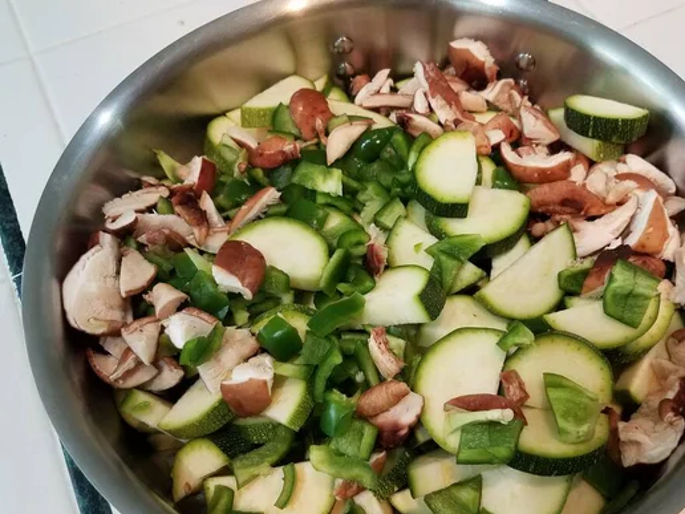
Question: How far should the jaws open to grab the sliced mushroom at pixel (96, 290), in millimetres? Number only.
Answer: 25

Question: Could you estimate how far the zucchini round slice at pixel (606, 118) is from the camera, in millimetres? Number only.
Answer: 492

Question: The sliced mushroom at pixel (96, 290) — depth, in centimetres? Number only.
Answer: 45.2

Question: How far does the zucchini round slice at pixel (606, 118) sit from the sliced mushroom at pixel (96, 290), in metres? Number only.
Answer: 0.239

